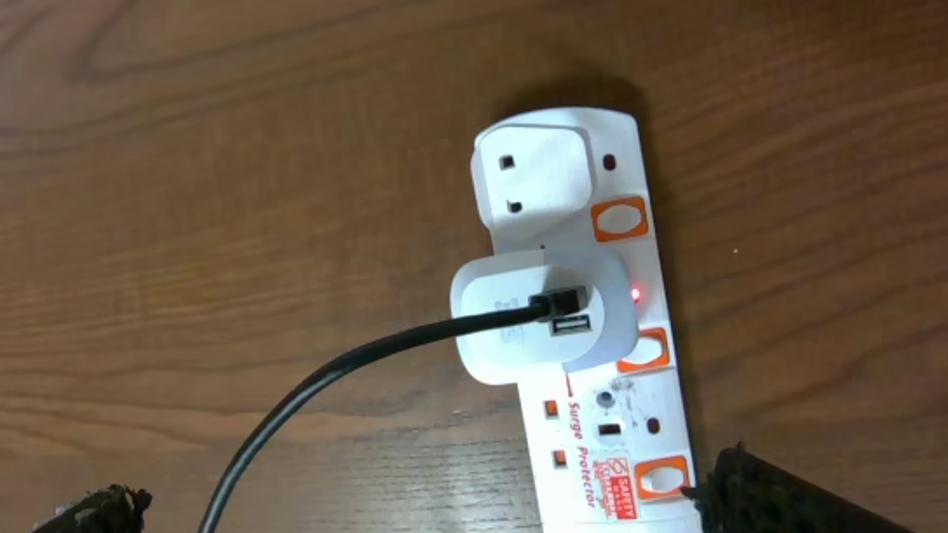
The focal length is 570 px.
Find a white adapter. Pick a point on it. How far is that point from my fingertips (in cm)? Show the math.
Where the fingertips would meet: pixel (399, 518), depth: about 9.5 cm
White adapter: pixel (558, 175), depth: about 23.0 cm
Forward = object depth - fingertip depth = 23.0 - 9.5 = 13.5 cm
Right of the fingertips: about 6.4 cm
Down from the fingertips: about -9.0 cm
Straight-line distance = sqrt(forward^2 + right^2 + down^2) = sqrt(13.5^2 + 6.4^2 + (-9.0)^2) = 17.4 cm
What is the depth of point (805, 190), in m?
0.225
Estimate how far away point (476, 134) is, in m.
0.267
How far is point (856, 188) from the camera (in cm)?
21.9
